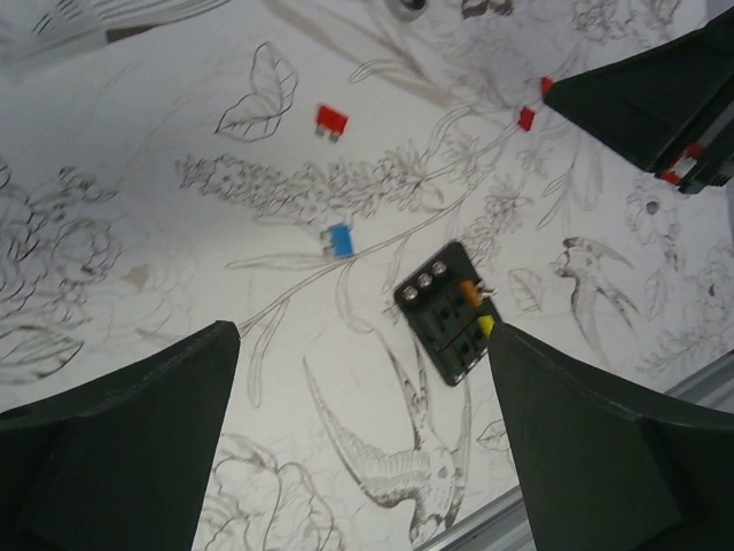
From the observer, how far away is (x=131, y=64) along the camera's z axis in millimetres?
231

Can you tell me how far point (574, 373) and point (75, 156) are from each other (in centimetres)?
23.9

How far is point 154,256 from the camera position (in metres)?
0.24

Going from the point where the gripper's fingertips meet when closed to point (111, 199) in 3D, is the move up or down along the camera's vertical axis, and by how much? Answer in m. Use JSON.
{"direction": "up", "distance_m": 0.057}

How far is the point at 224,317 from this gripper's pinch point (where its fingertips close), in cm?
12.8

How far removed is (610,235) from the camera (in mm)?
432

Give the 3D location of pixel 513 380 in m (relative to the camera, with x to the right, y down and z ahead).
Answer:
(0.041, 0.029, 0.125)

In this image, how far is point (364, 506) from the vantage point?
0.30m

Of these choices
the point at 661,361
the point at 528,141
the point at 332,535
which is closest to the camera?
the point at 332,535

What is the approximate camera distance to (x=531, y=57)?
0.38 meters

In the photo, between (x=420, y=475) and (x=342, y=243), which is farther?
(x=420, y=475)

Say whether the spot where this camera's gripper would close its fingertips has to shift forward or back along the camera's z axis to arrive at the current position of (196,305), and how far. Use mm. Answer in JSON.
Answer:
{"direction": "forward", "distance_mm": 96}

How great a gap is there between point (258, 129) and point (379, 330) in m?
0.15

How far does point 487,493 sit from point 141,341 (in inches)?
10.93

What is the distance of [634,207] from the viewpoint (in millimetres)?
453

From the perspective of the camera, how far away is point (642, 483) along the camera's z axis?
66 mm

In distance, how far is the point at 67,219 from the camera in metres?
0.22

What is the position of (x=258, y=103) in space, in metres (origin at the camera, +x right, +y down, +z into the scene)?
(-0.064, -0.102, 0.264)

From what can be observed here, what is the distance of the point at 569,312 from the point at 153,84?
0.36 meters

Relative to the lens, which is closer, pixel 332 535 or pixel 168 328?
pixel 168 328

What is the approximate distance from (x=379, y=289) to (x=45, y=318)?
18.6cm

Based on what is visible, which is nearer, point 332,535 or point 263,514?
point 263,514

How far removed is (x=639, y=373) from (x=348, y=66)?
16.02 inches

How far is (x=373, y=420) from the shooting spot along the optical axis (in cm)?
30.0

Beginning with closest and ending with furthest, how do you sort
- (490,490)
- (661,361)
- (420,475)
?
(420,475)
(490,490)
(661,361)

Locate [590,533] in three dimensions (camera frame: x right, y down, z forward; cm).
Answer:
(4.2, 4.8, 8.3)

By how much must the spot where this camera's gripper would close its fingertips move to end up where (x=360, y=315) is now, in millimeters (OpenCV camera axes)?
(2, 7, 146)
